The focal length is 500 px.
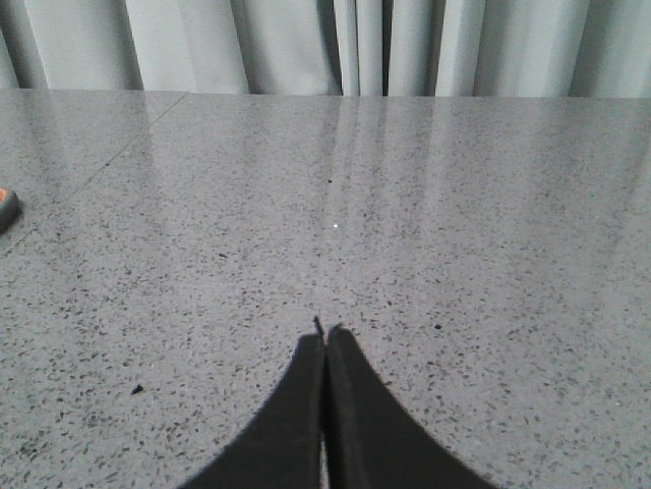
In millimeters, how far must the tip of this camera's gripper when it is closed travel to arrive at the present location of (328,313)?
126

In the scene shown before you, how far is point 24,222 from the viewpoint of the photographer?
1.057 feet

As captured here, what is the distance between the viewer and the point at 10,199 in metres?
0.33

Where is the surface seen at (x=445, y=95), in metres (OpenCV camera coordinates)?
(0.145, -0.173, 0.625)

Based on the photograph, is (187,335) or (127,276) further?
(127,276)

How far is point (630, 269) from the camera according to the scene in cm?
27.7

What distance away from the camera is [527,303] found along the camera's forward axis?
25.1cm

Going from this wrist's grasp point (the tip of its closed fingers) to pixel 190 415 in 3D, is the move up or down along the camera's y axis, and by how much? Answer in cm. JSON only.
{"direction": "down", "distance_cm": 3.7}

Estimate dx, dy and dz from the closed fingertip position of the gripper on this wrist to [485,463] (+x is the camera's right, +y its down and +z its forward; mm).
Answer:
(53, 47, 57)

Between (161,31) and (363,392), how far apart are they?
0.61 m

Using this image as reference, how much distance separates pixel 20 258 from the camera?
286 mm

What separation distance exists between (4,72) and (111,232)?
0.47 meters

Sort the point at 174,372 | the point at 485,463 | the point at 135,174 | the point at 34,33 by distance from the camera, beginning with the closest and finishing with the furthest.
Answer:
the point at 485,463
the point at 174,372
the point at 135,174
the point at 34,33

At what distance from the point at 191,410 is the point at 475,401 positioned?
4.35 inches

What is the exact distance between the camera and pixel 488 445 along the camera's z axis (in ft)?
0.59

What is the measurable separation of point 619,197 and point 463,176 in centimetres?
10.9

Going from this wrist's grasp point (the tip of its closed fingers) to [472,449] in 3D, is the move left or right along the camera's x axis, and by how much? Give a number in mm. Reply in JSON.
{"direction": "right", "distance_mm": 50}

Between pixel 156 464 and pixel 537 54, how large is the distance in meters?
0.59

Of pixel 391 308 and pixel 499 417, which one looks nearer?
pixel 499 417

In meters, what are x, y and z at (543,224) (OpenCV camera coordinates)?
(0.137, -0.006, 0.321)

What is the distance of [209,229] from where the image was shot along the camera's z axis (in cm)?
31.5

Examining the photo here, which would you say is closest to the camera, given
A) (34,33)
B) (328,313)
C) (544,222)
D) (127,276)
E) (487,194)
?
(328,313)

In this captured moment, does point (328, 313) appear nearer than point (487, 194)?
Yes

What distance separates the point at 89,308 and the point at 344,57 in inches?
18.32

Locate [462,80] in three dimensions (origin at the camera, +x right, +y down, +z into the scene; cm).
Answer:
(16.2, -18.7, 61.2)

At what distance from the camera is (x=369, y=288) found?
10.25 inches

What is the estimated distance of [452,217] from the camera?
33.1cm
